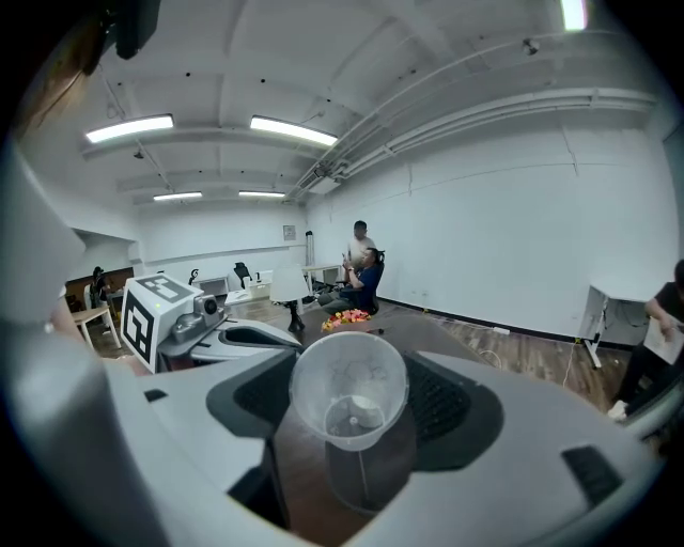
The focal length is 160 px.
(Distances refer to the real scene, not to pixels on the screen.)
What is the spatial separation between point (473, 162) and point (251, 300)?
331.0 cm

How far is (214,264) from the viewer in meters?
4.033

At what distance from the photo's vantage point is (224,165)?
2.760m

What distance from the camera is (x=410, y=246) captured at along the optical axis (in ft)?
8.865

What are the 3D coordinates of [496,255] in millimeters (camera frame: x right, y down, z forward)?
(1926, -226, 1689)

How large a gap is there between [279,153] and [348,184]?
1778mm

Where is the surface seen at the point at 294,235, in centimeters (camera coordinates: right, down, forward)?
(-200.1, -134.0, 550.0)

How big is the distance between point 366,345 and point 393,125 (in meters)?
3.558

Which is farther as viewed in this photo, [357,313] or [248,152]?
[248,152]

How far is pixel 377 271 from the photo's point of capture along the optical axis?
189.6 centimetres

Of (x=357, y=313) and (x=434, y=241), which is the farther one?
(x=434, y=241)

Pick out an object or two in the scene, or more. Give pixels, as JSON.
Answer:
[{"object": "clear cup", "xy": [350, 393]}]

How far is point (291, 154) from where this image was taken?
301.5cm

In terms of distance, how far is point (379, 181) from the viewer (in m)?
2.984

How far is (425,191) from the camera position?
231.9 centimetres

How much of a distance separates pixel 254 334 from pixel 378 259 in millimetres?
1900

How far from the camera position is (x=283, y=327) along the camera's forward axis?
882 mm

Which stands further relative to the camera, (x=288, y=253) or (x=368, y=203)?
(x=288, y=253)
